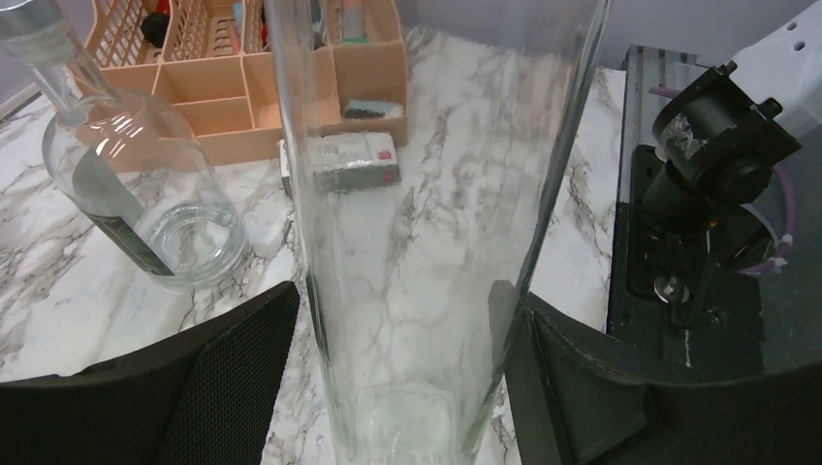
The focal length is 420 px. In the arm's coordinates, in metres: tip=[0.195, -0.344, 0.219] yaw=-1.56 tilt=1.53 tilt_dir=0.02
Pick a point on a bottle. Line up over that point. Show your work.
Bottle: at (129, 169)
Going straight down, the gripper lands at: (404, 429)
Offset right in the picture ~ -0.180 m
Offset up in the picture ~ 0.127 m
Picture right, in the arm's axes = (cos(yaw), sin(yaw)) = (cos(-1.56), sin(-1.56)) = (0.011, -1.000)
Picture up, in the arm's axes = (-sin(yaw), cos(yaw)) = (1.000, 0.011)
Move = offset right * picture right + offset up * picture up = -0.180 * (0.011, -1.000) + 0.127 * (1.000, 0.011) = (0.125, 0.181) m
New position = tip + move = (0.195, -0.344) + (0.125, 0.181) = (0.320, -0.163) m
Length of the move = sqrt(0.125**2 + 0.181**2) = 0.220 m
Lined up before moving (within 0.02 m)? 0.220 >= 0.02, so no
